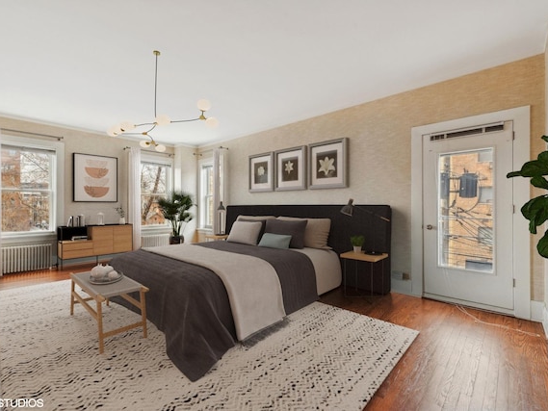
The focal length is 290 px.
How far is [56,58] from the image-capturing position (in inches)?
116

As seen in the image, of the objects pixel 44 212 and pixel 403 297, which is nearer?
pixel 403 297

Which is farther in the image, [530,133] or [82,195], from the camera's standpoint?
[82,195]

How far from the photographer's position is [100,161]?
18.6ft

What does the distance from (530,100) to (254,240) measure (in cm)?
343

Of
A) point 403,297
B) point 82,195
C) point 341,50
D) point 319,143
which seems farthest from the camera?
point 82,195

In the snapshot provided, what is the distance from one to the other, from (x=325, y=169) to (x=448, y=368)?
2.92 metres

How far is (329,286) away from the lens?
147 inches

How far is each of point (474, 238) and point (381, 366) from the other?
197cm

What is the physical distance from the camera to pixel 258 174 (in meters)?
5.47

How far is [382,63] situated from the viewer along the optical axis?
314cm

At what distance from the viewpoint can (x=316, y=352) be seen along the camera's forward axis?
7.63ft

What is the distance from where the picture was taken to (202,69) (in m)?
3.21

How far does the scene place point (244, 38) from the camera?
2.67m

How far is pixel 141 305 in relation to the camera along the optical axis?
8.41ft

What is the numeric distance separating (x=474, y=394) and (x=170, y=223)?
6172mm

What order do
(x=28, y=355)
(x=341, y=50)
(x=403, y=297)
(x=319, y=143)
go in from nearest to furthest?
(x=28, y=355)
(x=341, y=50)
(x=403, y=297)
(x=319, y=143)

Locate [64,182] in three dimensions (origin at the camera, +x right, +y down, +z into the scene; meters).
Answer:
(-3.81, -0.42, 5.22)

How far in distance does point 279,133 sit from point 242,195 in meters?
1.48

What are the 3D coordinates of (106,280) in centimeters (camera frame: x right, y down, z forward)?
(-150, 67, 258)

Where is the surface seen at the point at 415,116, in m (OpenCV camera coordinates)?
(1.72, -1.08, 3.63)

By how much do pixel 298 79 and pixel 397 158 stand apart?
1.58 meters

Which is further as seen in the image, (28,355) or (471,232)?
(471,232)
